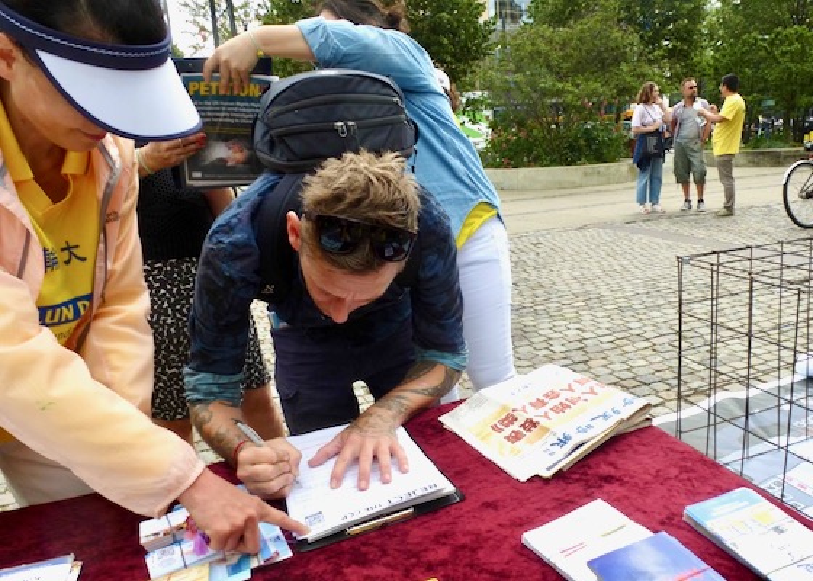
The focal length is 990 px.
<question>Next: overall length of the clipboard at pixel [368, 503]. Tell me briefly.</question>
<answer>close to 0.27 m</answer>
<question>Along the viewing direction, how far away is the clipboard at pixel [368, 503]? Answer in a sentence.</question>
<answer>I'd say 1.59 m.</answer>
